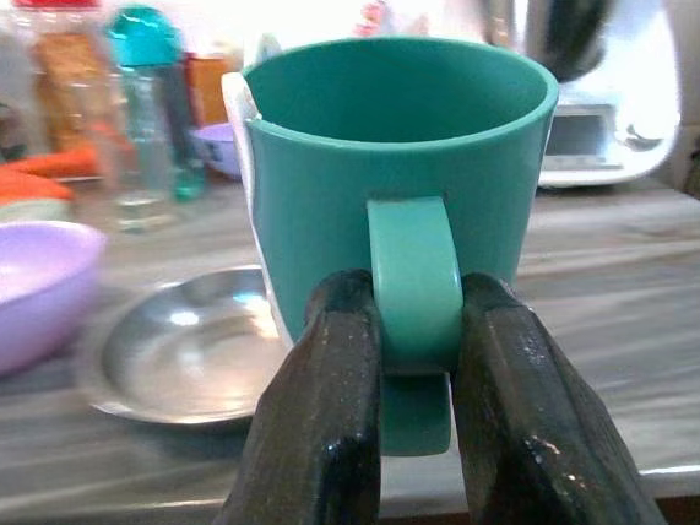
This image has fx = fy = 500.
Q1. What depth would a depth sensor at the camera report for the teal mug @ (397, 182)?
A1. The camera is separated from the teal mug @ (397, 182) by 3.7 inches.

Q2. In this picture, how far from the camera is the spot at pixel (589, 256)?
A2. From where the picture was taken, the spot at pixel (589, 256) is about 17.2 inches away.

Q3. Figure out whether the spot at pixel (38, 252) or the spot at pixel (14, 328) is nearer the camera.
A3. Comparing the spot at pixel (14, 328) and the spot at pixel (38, 252), the smaller distance from the camera belongs to the spot at pixel (14, 328).

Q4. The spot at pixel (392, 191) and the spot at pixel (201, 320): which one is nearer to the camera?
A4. Of the spot at pixel (392, 191) and the spot at pixel (201, 320), nearest the camera position is the spot at pixel (392, 191).

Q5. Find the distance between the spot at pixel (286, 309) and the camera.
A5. From the lens, the spot at pixel (286, 309) is about 5.4 inches away.

